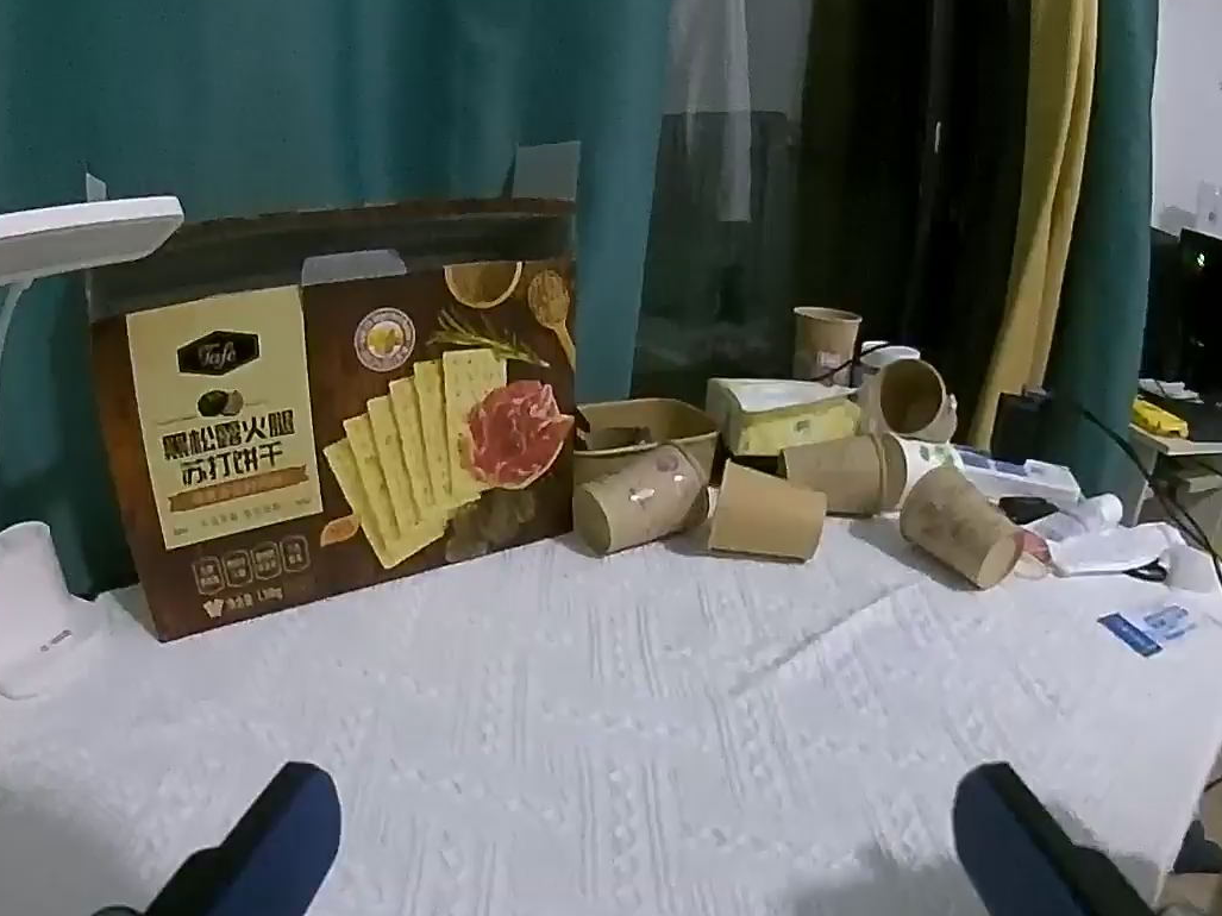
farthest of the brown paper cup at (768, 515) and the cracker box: The brown paper cup.
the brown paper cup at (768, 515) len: 81 mm.
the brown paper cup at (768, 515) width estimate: 58 mm.
